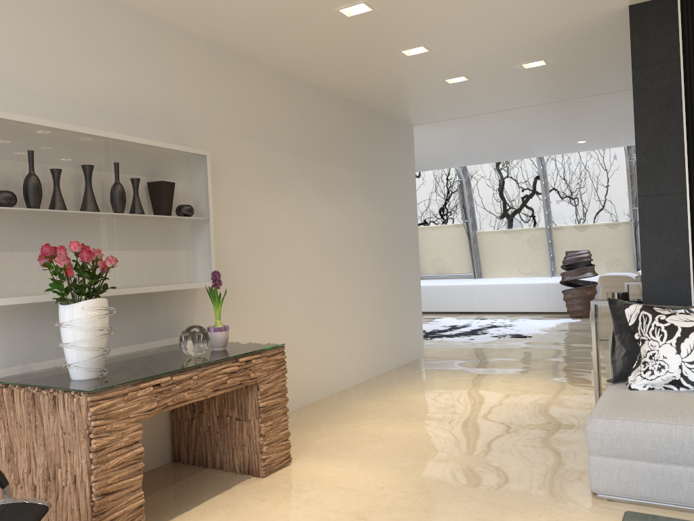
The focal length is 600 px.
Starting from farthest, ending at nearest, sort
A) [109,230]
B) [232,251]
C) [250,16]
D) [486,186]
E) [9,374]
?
[486,186]
[232,251]
[250,16]
[109,230]
[9,374]

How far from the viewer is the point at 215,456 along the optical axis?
370 centimetres

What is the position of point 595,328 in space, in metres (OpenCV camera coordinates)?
(1.80, 0.49, 4.37)

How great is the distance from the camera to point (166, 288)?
371 cm

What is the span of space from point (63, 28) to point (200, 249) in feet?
4.94

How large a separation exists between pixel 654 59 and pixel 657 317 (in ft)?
5.93

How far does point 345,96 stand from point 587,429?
4.13 meters

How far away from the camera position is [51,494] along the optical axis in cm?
266

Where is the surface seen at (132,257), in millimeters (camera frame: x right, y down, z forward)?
(-1247, -18, 3495)

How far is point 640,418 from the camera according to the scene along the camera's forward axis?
2.91m

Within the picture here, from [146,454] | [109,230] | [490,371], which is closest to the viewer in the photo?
[109,230]

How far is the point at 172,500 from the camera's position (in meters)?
3.24

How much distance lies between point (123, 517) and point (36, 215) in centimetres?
151

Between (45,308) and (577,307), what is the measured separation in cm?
964

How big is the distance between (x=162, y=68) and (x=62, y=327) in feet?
6.53

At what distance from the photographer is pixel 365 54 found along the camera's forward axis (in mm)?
4851

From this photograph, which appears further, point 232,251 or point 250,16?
point 232,251

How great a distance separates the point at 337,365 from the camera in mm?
5744

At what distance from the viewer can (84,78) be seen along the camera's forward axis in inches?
136

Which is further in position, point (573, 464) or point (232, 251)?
point (232, 251)

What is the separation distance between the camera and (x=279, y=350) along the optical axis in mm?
3688

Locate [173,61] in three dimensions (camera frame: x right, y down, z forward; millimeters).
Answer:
(-1176, -1346, 4066)

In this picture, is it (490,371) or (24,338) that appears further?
(490,371)
